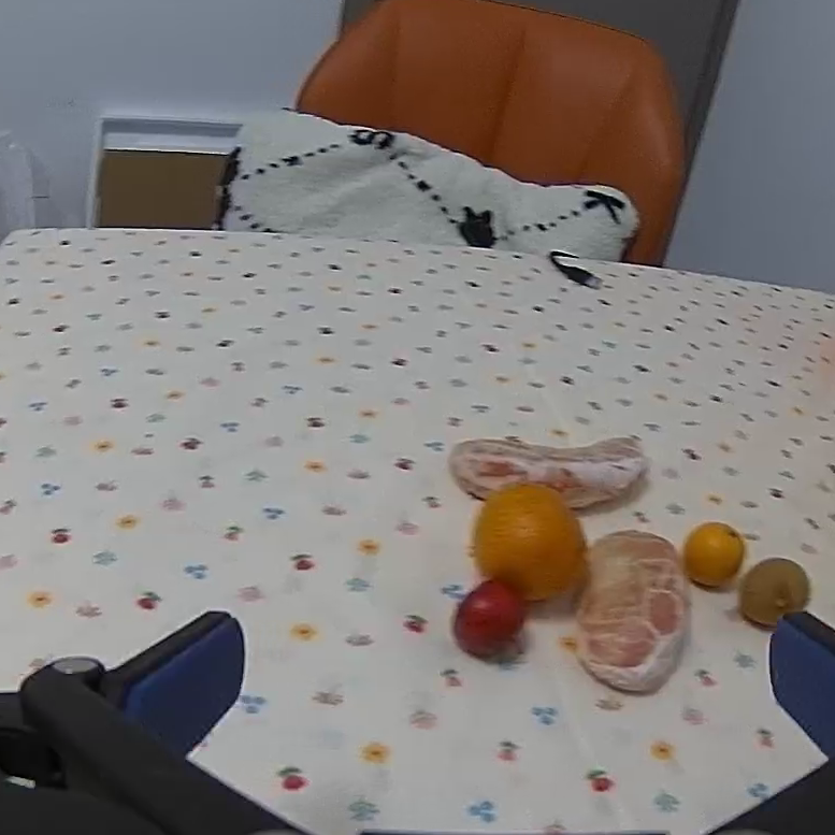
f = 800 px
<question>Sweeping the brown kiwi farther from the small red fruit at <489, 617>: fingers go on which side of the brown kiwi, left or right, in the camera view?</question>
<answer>Left</answer>
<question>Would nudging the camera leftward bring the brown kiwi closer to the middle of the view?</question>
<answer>No</answer>
